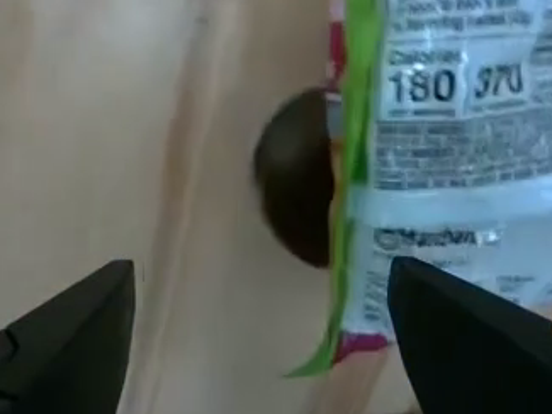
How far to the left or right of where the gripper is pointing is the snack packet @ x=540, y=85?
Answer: 50 millimetres right.
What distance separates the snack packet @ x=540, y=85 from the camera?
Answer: Approximately 101 millimetres.
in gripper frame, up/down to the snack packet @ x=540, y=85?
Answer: 38 millimetres up.
